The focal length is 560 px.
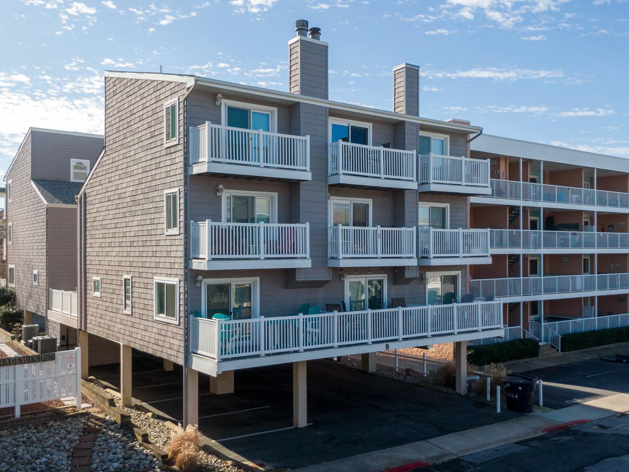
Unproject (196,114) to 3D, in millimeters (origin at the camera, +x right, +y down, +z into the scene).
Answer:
(-3165, -3258, 15323)

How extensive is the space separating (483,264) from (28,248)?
2210cm

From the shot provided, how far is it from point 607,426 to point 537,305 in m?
14.8

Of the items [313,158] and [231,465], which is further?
[313,158]

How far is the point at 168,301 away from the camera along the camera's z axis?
15.9 meters

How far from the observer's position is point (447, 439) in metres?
15.1

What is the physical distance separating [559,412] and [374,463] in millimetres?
7971

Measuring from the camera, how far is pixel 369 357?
76.6 ft

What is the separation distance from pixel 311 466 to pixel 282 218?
7163mm

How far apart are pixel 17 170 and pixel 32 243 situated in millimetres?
5965

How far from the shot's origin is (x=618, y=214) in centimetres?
3530

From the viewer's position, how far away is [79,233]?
22.1 metres

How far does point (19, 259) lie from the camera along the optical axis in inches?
1179

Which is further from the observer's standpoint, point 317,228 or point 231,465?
point 317,228

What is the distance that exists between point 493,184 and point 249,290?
1485 centimetres

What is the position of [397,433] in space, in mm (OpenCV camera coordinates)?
(2314, 5503, 15559)

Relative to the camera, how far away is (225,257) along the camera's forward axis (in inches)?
573

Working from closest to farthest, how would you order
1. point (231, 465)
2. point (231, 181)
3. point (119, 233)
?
point (231, 465) < point (231, 181) < point (119, 233)

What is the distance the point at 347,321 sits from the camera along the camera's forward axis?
53.7ft

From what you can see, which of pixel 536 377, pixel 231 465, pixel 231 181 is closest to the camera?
pixel 231 465

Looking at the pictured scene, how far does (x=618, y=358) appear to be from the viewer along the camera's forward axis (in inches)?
1050

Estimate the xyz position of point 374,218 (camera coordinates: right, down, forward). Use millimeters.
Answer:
(2087, -599, 19355)

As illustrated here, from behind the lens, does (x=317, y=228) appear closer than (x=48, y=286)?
Yes
